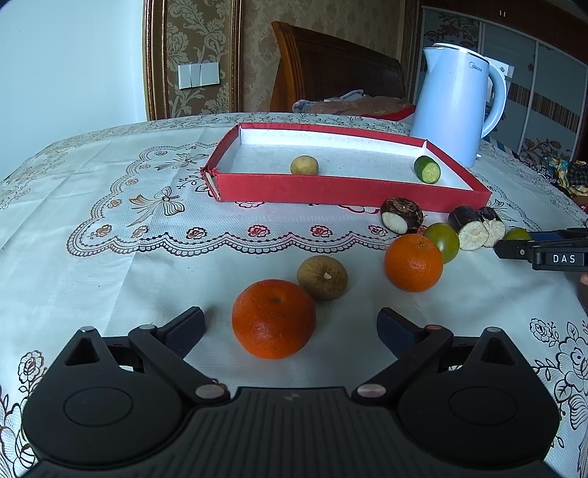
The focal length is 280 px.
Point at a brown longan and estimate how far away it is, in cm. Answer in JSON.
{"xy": [323, 278], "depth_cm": 16.4}
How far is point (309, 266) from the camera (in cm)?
16.9
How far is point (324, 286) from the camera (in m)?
0.16
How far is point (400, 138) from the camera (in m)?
0.41
